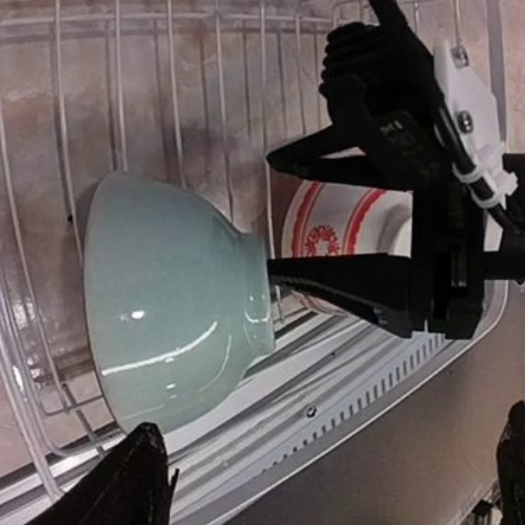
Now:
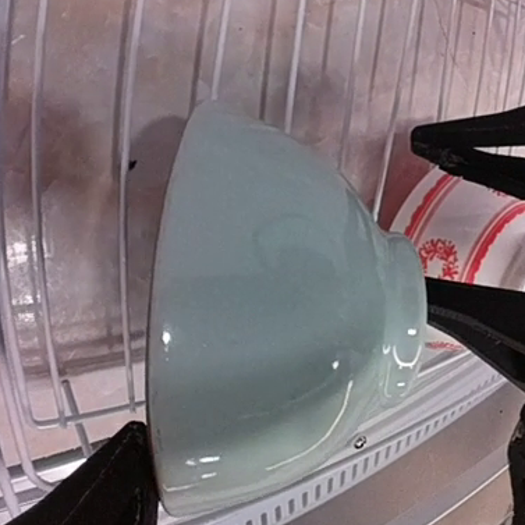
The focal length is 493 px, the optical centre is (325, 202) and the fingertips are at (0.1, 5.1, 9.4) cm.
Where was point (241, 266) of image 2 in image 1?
[139, 276]
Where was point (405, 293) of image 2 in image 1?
[248, 272]
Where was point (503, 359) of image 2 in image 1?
[357, 309]
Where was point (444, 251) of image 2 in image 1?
[326, 233]
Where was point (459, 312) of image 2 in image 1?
[305, 278]
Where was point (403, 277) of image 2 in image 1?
[246, 262]
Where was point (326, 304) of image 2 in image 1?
[199, 290]
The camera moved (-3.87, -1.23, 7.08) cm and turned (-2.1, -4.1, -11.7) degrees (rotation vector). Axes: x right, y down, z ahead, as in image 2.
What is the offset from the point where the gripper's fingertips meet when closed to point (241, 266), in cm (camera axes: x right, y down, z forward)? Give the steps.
Match in image 1: (139, 276)
Lens distortion: too large to triangulate
Estimated depth ≈ 9.6 cm
Right of the camera = (x - centre x) * depth / focal length = (241 - 325) * 9.6 / 493 = -1.6 cm
Down from the camera = (y - centre y) * depth / focal length = (266 - 202) * 9.6 / 493 = 1.2 cm
From the fingertips = (right, down, depth) - fingertips = (-1.6, 1.2, 9.6) - (0.1, 5.1, 9.4) = (-1.7, -3.9, 0.2) cm
Would the fingertips close on that exact spot? no
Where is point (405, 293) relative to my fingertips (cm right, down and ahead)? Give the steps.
Match in image 1: (248, 272)
Lens distortion: small
With the camera's turn undone = (248, 272) rotated by (2.1, 4.1, 11.7) degrees = (273, 240)
Disparity in x = 273 - 405 = -132 px
Pixels from centre = 273 - 325 = -52 px
Depth = (focal length * move right - pixels from centre * move ahead) / disparity = (493 * (-3.87) - (-52) * 7.08) / (-132) = (-1907.91 - (-368.16)) / (-132) = -1539.75 / (-132) = 11.7 cm
Right of the camera = (x - centre x) * depth / focal length = (405 - 325) * 11.7 / 493 = 1.9 cm
Down from the camera = (y - centre y) * depth / focal length = (293 - 202) * 11.7 / 493 = 2.2 cm
From the fingertips = (right, down, depth) - fingertips = (1.9, 2.2, 11.7) - (0.1, 5.1, 9.4) = (1.8, -2.9, 2.3) cm
Would the fingertips close on that exact spot? no
